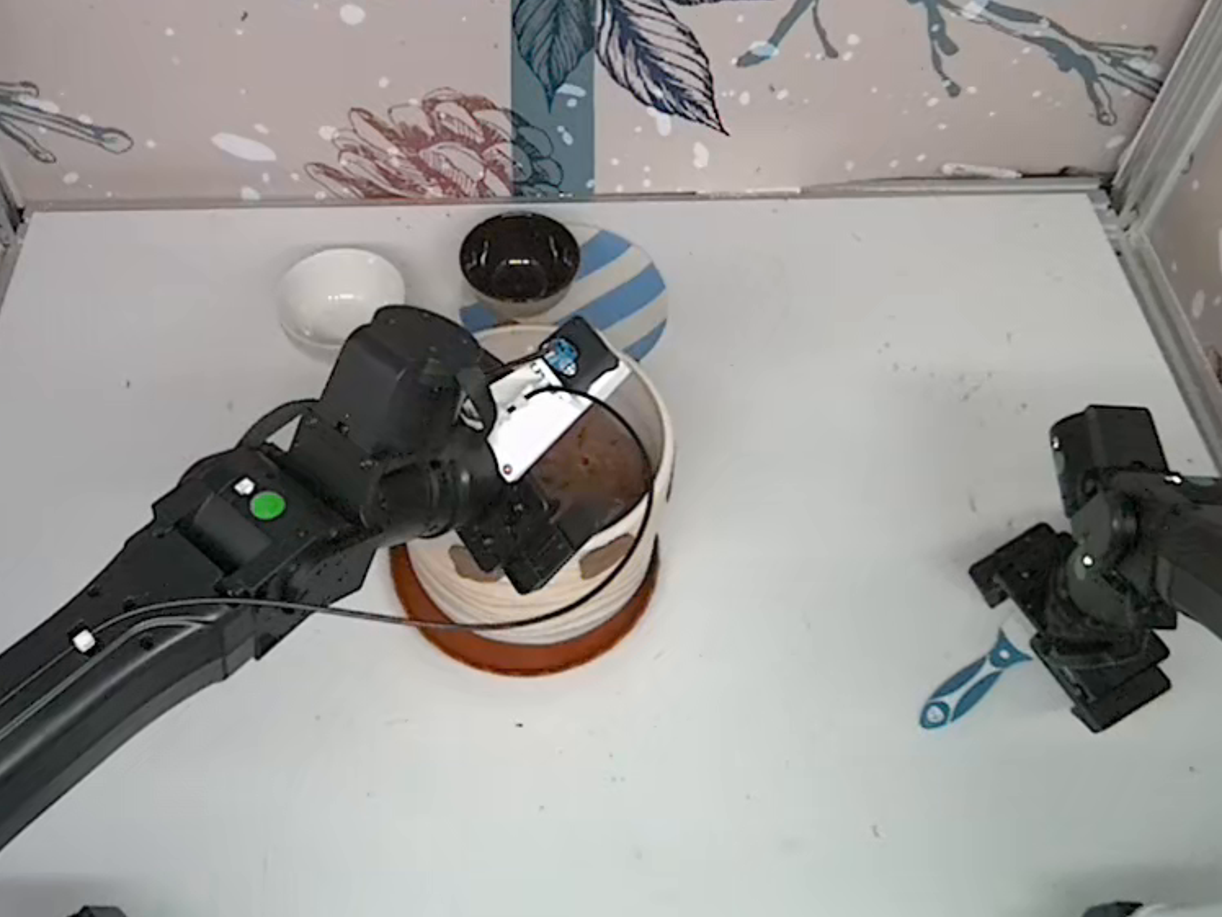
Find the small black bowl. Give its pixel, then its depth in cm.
(518, 259), 113.7 cm
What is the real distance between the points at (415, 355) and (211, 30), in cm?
68.3
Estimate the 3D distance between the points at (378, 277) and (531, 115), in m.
0.250
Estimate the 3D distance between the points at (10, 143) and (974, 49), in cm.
98.1
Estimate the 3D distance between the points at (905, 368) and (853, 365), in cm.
4.7
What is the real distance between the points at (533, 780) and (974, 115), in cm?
80.5
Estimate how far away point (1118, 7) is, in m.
1.138
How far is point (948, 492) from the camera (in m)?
1.017
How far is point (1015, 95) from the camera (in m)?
1.229
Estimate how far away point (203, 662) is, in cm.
50.1
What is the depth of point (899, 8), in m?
1.147
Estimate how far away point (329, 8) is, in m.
1.129
